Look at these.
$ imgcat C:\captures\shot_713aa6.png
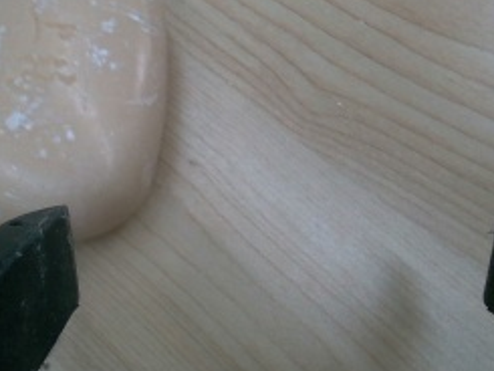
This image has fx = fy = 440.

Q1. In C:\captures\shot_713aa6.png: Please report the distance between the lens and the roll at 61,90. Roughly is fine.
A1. Close to 11 centimeters.

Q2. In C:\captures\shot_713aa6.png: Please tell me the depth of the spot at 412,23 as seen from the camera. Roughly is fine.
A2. Around 15 centimeters.

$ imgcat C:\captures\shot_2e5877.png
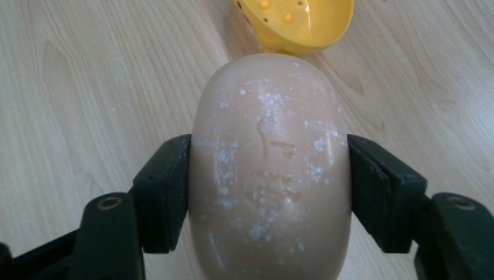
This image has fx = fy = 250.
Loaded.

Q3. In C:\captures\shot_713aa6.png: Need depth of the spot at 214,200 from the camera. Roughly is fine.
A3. That's 13 centimeters.

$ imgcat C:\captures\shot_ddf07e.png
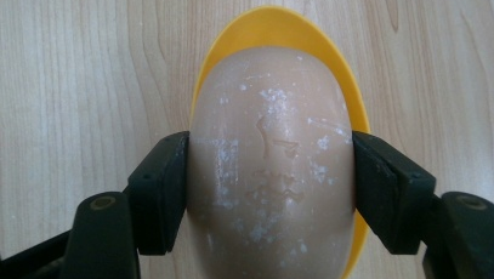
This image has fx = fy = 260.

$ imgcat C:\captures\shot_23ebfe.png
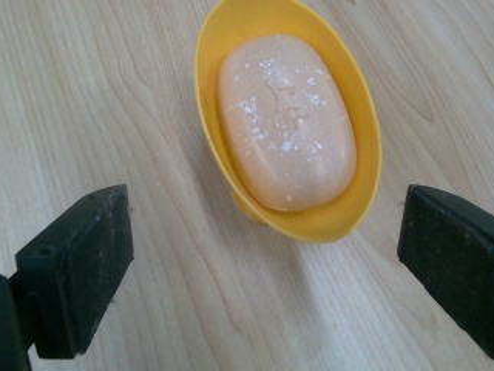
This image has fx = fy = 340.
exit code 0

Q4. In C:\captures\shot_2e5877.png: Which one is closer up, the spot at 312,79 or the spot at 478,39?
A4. It's the spot at 312,79.

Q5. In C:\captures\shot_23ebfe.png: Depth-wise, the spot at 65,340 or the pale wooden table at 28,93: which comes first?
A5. The spot at 65,340 is the nearer one.

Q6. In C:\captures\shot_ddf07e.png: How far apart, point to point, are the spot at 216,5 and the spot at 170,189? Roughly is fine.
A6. About 14 centimeters apart.

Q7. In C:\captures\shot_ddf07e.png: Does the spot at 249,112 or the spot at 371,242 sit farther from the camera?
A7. The spot at 371,242, I'd say.

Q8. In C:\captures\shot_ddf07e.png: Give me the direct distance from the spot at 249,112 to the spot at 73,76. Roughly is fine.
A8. Around 15 centimeters.

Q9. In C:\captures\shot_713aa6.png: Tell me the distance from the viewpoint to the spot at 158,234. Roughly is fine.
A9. Its depth is about 12 centimeters.

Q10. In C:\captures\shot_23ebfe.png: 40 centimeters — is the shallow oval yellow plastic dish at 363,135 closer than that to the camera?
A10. Yes.

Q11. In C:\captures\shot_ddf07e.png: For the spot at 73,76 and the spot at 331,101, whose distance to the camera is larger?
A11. The spot at 73,76, by depth.

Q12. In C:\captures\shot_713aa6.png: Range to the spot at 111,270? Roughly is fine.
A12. It's about 12 centimeters away.

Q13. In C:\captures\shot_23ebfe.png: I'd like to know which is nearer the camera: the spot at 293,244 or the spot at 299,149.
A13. I'd say the spot at 299,149.

